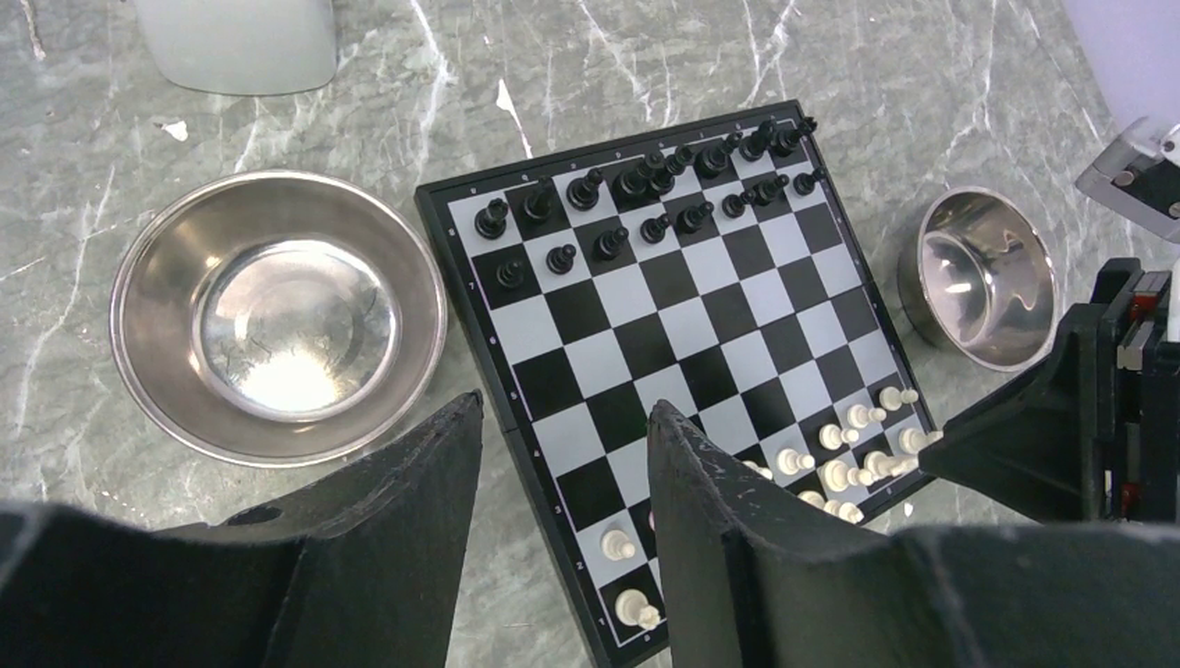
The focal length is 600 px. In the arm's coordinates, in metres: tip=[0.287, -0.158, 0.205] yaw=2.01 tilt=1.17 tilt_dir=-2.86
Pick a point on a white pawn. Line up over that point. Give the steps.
White pawn: at (617, 543)
Spot straight below the gripper: (458, 452)
Error right in the picture ≈ 0.085 m
Error up in the picture ≈ -0.048 m
Picture right, in the arm's axes = (cos(yaw), sin(yaw)) = (cos(2.01), sin(2.01)) = (-0.425, 0.905)
Picture up, in the arm's axes = (-sin(yaw), cos(yaw)) = (-0.905, -0.425)
Move = error right × picture right + error up × picture up = 0.085 × (-0.425, 0.905) + (-0.048) × (-0.905, -0.425) = (0.007, 0.097) m
Goal = tip + move = (0.287, -0.158) + (0.007, 0.097) = (0.294, -0.061) m
Length of the move = √(0.007² + 0.097²) = 0.097 m
Lined up before moving (within 0.02 m)? 0.097 ≥ 0.02, so no
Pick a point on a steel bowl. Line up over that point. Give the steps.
Steel bowl: at (280, 298)
Spot straight below the gripper: (458, 452)
Error right in the picture ≈ -0.095 m
Error up in the picture ≈ 0.073 m
Picture right, in the arm's axes = (cos(yaw), sin(yaw)) = (cos(2.01), sin(2.01)) = (-0.425, 0.905)
Picture up, in the arm's axes = (-sin(yaw), cos(yaw)) = (-0.905, -0.425)
Move = error right × picture right + error up × picture up = -0.095 × (-0.425, 0.905) + 0.073 × (-0.905, -0.425) = (-0.026, -0.117) m
Goal = tip + move = (0.287, -0.158) + (-0.026, -0.117) = (0.261, -0.275) m
Length of the move = √((-0.026)² + (-0.117)²) = 0.120 m
Lined up before moving (within 0.02 m)? 0.120 ≥ 0.02, so no
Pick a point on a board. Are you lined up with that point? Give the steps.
Board: at (727, 320)
Spot straight below the gripper: (458, 452)
Error right in the picture ≈ 0.158 m
Error up in the picture ≈ 0.084 m
Picture right, in the arm's axes = (cos(yaw), sin(yaw)) = (cos(2.01), sin(2.01)) = (-0.425, 0.905)
Picture up, in the arm's axes = (-sin(yaw), cos(yaw)) = (-0.905, -0.425)
Move = error right × picture right + error up × picture up = 0.158 × (-0.425, 0.905) + 0.084 × (-0.905, -0.425) = (-0.143, 0.107) m
Goal = tip + move = (0.287, -0.158) + (-0.143, 0.107) = (0.144, -0.051) m
Length of the move = √((-0.143)² + 0.107²) = 0.179 m
Lined up (within 0.02 m)? 0.179 ≥ 0.02, so no
